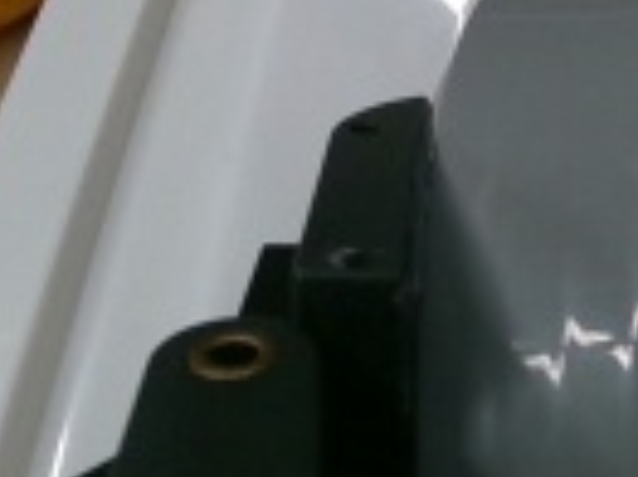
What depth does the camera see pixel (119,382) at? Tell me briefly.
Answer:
Estimated at 4.4 inches.
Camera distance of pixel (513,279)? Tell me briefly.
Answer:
It's 3.2 inches away.
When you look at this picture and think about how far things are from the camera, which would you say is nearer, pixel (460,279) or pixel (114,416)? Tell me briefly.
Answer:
Pixel (460,279) is closest.
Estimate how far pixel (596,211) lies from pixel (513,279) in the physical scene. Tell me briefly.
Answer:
It's about 0.3 inches.
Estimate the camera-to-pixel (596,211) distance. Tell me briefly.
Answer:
That's 3.2 inches.
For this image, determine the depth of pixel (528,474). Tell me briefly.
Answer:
3.0 inches or so.
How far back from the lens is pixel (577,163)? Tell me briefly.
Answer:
3.3 inches, roughly.
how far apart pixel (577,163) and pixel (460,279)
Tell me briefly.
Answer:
Looks like 0.5 inches.
